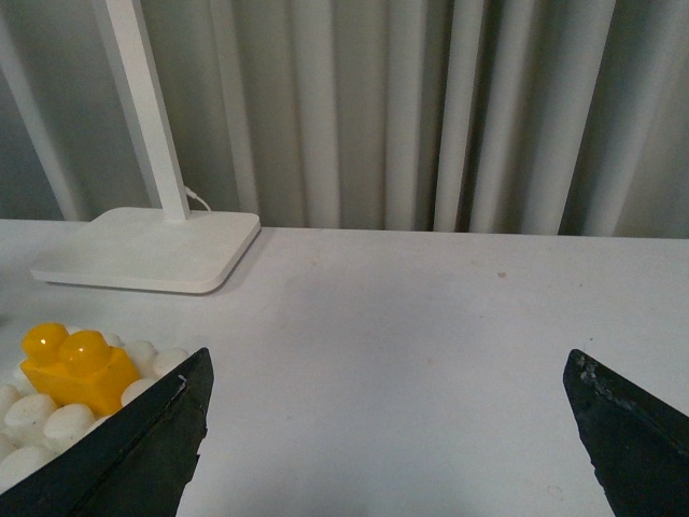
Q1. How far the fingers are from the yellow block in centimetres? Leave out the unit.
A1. 22

